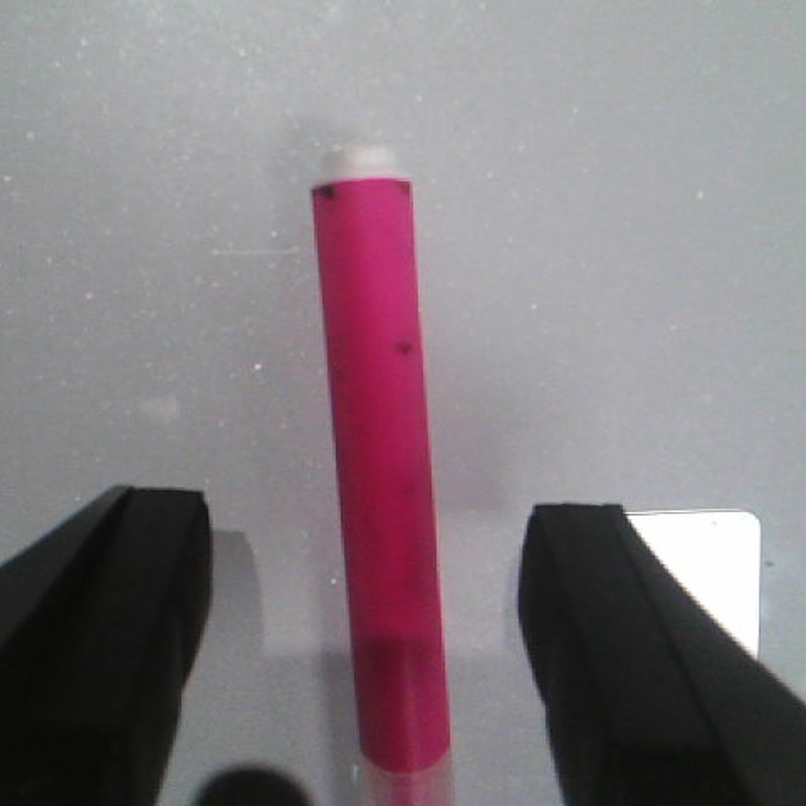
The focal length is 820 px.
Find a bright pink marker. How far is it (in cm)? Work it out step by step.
Position in the image: (365, 230)
Edge pixels: (339, 482), (430, 474)
Size in the image = √((430 − 339)² + (482 − 474)²) = 91 px
Actual size ≈ 1.4 cm
Distance = focal length × actual size ÷ size in the image = 820 × 1.4 ÷ 91 = 12.6 cm
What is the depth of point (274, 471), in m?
0.14
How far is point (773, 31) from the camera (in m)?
0.14
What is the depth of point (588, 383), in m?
0.14
